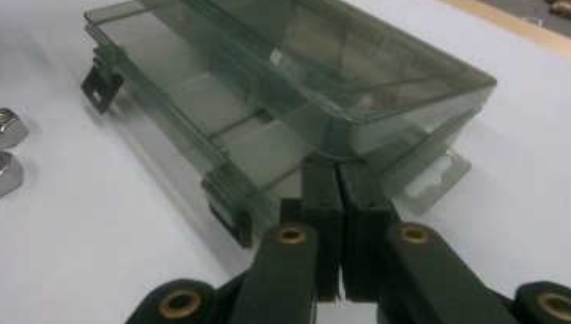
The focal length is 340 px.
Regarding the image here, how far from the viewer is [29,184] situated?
0.570ft

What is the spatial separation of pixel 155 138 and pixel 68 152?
4.5cm

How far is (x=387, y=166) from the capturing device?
127 millimetres

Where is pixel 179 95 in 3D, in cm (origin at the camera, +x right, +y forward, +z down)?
(-5.1, 16.7, -3.2)

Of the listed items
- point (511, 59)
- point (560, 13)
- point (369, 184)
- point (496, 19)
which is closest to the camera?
point (369, 184)

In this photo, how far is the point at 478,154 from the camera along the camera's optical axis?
0.658ft

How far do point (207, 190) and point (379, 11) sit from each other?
0.865ft

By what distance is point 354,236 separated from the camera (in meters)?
0.08

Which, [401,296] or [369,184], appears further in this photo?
[369,184]

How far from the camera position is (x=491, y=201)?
17.8cm

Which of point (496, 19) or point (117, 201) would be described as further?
point (496, 19)

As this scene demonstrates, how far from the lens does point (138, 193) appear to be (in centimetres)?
17.2

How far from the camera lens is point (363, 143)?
0.10 m

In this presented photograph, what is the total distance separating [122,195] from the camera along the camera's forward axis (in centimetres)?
17.1

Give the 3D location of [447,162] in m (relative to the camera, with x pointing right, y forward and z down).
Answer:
(0.072, 0.149, 0.000)

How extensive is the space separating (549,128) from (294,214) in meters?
0.22

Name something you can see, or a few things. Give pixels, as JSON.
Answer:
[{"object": "lid", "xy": [298, 54]}]
